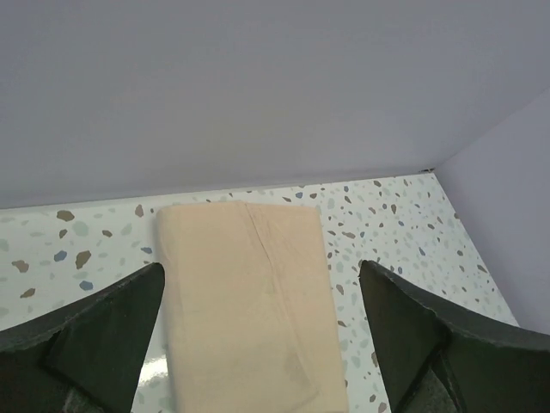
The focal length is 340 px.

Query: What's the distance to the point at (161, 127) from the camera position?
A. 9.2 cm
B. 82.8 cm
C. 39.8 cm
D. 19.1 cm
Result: C
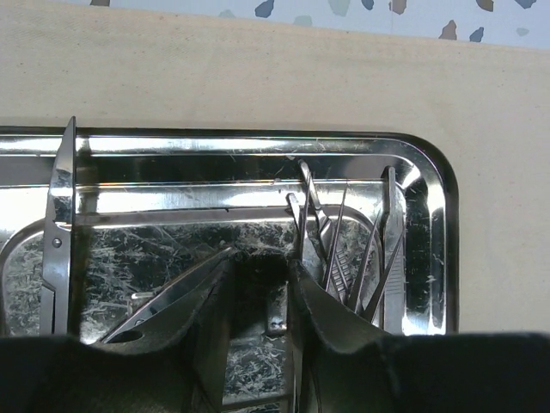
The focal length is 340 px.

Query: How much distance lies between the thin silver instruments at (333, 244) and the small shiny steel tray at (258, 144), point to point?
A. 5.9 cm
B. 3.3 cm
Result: A
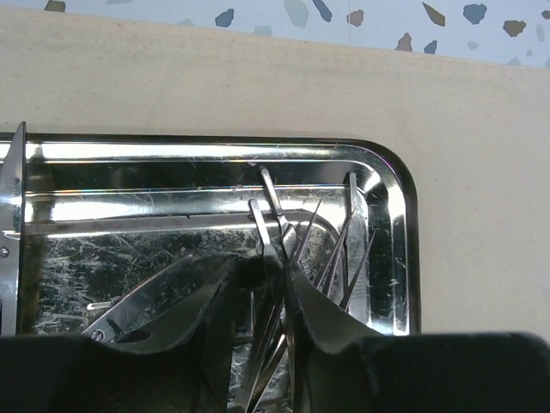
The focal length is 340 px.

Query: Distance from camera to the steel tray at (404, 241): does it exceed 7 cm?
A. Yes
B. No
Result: A
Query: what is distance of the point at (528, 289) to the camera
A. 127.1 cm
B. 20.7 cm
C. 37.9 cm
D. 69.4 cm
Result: B
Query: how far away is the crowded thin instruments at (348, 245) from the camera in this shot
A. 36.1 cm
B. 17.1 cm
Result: B
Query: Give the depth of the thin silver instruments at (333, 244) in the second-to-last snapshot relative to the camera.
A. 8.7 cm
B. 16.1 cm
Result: B
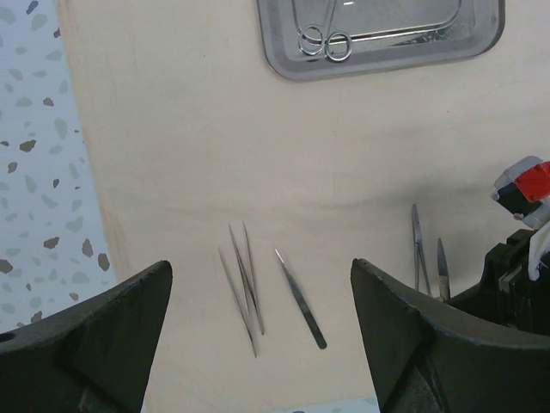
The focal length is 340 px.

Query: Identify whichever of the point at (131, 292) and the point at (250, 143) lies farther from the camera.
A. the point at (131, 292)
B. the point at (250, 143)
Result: B
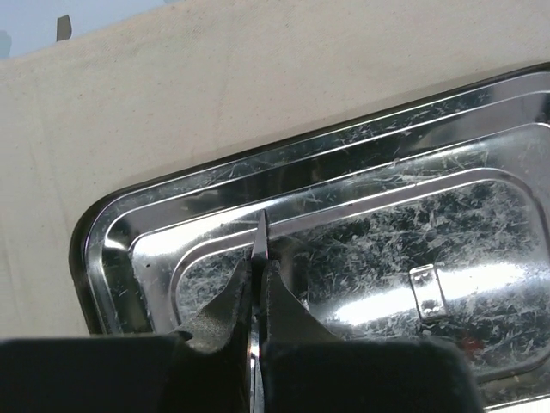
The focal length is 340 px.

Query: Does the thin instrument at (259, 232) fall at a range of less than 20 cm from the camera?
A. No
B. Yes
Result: B
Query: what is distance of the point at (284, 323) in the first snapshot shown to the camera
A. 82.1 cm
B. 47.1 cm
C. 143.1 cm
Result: B
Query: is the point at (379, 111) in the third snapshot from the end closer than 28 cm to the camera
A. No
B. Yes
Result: B
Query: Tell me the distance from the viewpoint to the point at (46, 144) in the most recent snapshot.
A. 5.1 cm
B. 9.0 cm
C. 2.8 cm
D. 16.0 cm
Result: D
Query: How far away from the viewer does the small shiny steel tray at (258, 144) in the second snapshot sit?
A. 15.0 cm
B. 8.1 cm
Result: A
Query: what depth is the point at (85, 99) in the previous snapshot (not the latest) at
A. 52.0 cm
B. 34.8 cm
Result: B
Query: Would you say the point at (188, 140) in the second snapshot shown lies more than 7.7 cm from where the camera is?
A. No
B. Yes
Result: B
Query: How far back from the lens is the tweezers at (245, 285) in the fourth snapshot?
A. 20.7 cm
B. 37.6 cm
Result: B
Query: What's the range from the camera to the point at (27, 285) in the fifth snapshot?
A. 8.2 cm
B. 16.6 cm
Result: B
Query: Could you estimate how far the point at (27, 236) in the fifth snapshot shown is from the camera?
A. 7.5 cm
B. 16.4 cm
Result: B
